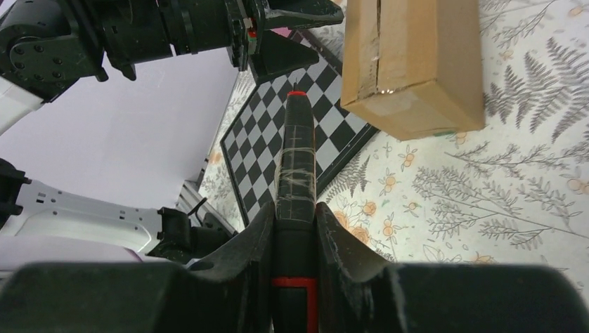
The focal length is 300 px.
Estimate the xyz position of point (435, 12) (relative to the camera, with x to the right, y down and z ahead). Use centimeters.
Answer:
(11.3, -12.3, 24.2)

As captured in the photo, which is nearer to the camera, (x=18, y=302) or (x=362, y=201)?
(x=18, y=302)

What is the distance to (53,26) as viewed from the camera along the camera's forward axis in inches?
9.58

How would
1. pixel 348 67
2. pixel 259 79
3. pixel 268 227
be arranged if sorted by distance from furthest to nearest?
pixel 259 79, pixel 348 67, pixel 268 227

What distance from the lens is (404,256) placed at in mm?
336

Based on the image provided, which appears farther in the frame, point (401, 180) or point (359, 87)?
point (401, 180)

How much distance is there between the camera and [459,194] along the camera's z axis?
1.014 feet

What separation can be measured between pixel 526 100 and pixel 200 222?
2.107 ft

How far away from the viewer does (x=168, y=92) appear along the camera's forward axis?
0.786 m

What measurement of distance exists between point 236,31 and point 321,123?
0.217 metres

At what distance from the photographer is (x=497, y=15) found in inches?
12.70

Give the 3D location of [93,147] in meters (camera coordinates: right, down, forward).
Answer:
(-0.478, -0.046, 0.722)

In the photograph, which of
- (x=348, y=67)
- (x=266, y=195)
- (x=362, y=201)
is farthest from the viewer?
(x=266, y=195)

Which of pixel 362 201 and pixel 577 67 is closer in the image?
pixel 577 67

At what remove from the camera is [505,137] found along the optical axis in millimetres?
290

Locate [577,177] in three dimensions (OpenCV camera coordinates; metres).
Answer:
(0.231, 0.009, 0.244)

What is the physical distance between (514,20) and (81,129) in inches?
32.26

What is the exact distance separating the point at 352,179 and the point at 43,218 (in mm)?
417

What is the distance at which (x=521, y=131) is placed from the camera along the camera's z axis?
0.281 m

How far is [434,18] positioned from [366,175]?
0.684 ft

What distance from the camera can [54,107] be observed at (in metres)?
0.659

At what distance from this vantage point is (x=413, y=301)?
31mm

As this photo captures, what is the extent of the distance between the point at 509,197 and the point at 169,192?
80.5 centimetres
